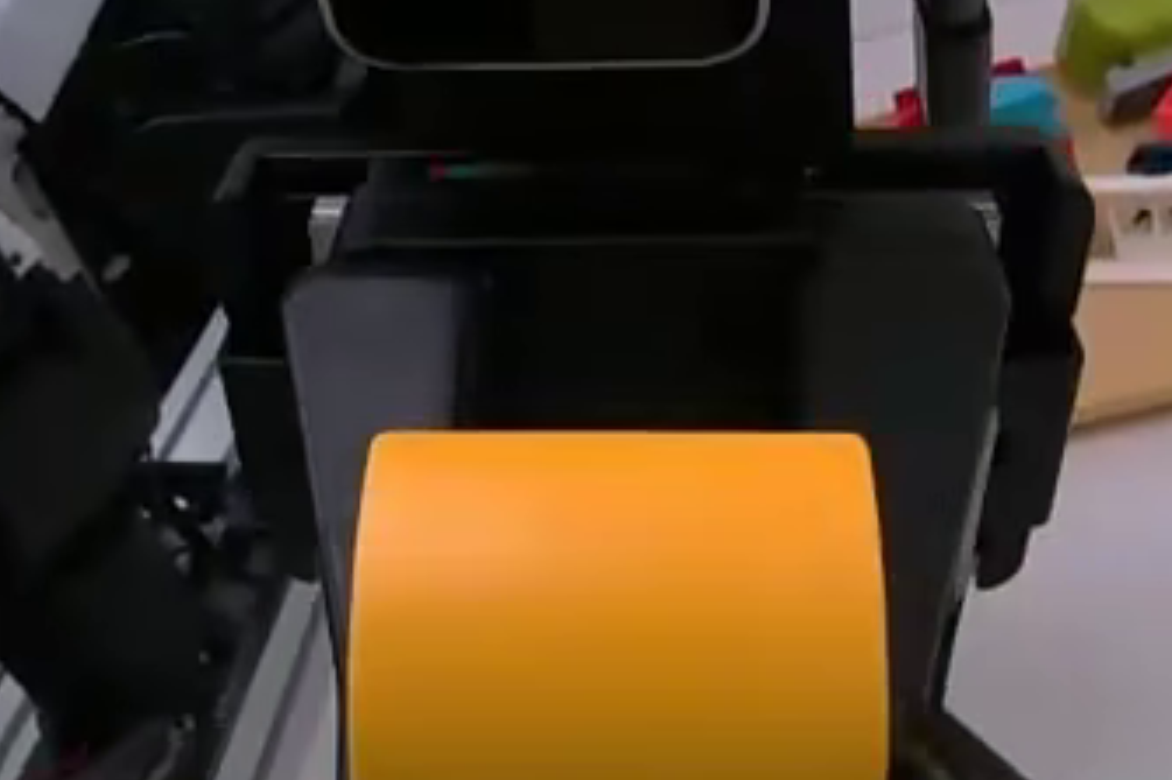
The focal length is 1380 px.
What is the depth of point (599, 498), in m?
0.083
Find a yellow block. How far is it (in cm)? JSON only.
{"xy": [617, 634], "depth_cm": 7.9}
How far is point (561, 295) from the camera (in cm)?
14.5
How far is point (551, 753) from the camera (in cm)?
7.9
